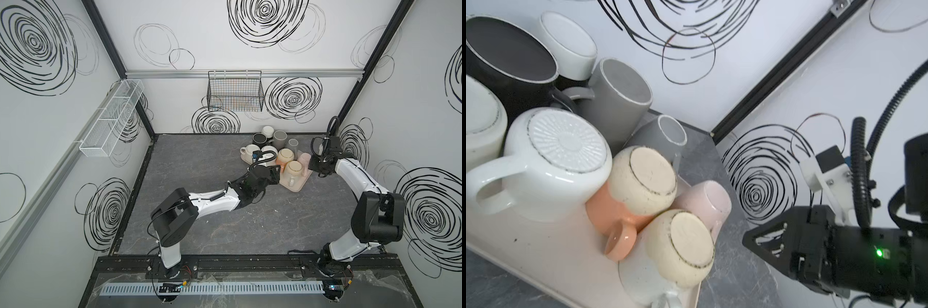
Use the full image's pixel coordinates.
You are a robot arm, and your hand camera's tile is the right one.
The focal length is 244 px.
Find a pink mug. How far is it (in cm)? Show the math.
Position in the image: (707, 204)
Opposite edges: (688, 188), (726, 220)
Apparent span = √((726 − 688)² + (220 − 188)²) = 50 px
Actual span ≈ 6.6 cm
Distance from the camera = focal length × actual span / apparent span = 244 × 6.6 / 50 = 32.2 cm
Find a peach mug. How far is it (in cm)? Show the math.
Position in the image: (639, 183)
Opposite edges: (598, 231), (663, 157)
Apparent span = √((663 − 598)² + (231 − 157)²) = 98 px
Actual span ≈ 11.8 cm
Distance from the camera = focal length × actual span / apparent span = 244 × 11.8 / 98 = 29.4 cm
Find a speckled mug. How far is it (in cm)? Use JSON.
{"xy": [676, 259], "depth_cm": 25.2}
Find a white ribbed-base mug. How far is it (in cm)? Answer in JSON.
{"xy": [560, 162], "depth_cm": 22.3}
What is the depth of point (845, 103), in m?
0.517
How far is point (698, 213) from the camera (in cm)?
32.6
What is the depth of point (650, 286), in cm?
27.1
